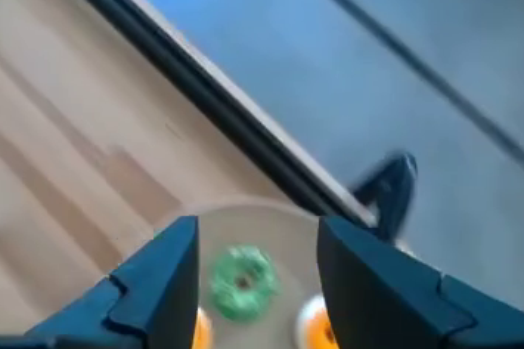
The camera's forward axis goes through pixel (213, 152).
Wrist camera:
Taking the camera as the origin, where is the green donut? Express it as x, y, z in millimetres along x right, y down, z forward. 15, 86, 319
